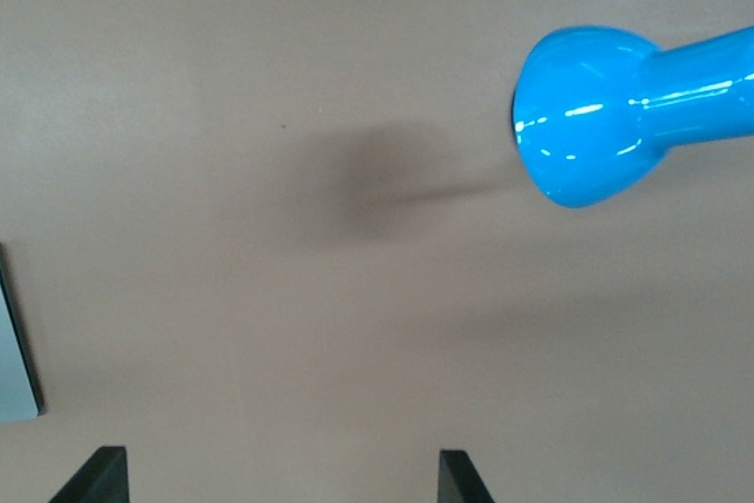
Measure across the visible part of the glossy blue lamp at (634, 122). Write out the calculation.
Actual span ≈ 8.8 cm
Endpoints: (634, 34), (634, 181)
Span in the image = 181 - 34 = 147 px
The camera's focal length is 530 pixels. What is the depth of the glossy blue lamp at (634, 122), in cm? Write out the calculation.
Distance = focal length × actual span / span in the image = 530 × 8.8 / 147 = 31.7 cm
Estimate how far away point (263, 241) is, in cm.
58.3
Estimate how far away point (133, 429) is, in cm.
62.8
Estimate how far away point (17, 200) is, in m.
0.568
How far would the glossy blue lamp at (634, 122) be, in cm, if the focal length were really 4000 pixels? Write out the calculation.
Distance = focal length × actual span / span in the image = 4000 × 8.8 / 147 = 239.5 cm
